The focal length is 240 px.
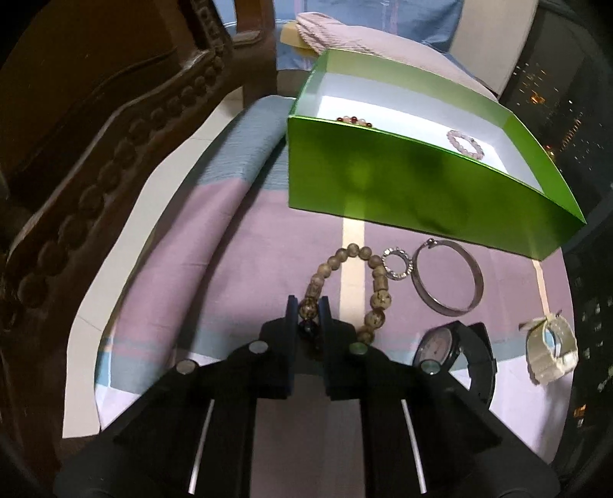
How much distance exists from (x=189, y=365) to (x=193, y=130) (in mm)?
119

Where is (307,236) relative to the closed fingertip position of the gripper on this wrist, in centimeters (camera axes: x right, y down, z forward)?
(0.1, -3.9, 2.0)

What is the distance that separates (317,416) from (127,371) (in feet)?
0.307

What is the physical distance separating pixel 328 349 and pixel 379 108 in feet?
0.945

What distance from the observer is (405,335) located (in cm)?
12.2

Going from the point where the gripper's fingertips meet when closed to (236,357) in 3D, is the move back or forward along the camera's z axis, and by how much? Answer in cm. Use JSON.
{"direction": "back", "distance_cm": 6.1}

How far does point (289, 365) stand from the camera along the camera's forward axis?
71 mm

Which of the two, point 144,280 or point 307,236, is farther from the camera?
point 307,236

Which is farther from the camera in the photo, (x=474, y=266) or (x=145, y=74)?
(x=474, y=266)

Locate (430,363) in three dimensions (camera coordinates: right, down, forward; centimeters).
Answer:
(4.0, 3.9, 6.1)

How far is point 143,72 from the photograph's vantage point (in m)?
0.066

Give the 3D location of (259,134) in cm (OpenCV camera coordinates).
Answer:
(-3.6, -8.5, 16.7)

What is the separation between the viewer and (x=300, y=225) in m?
0.155

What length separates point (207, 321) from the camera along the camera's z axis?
0.116 meters

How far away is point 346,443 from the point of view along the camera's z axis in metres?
0.088

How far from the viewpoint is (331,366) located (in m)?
0.068

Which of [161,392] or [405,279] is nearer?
[161,392]

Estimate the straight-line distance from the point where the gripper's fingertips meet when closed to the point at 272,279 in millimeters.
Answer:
24

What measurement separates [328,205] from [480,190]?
0.101m

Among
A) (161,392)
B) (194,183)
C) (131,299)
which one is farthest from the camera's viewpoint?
(194,183)

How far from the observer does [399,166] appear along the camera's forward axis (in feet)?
0.380

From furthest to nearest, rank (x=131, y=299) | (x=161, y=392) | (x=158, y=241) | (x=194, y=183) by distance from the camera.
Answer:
(x=194, y=183) → (x=158, y=241) → (x=131, y=299) → (x=161, y=392)

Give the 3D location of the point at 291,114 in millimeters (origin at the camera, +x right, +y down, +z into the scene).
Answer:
(-7, -65, 106)

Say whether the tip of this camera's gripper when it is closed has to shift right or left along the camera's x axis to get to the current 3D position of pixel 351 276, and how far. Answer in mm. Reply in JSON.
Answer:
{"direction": "right", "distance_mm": 27}

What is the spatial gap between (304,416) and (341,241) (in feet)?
0.353

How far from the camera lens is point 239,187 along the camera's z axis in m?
0.138

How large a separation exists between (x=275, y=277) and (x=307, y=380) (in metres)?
0.061
